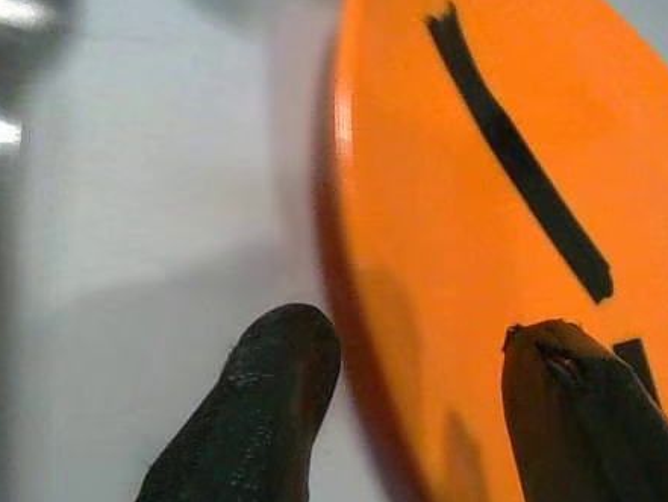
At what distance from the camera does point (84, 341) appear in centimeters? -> approximately 9.8cm
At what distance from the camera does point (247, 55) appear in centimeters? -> approximately 13.7cm
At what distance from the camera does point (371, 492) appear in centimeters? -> approximately 11.9cm
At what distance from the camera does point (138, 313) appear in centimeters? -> approximately 10.5cm
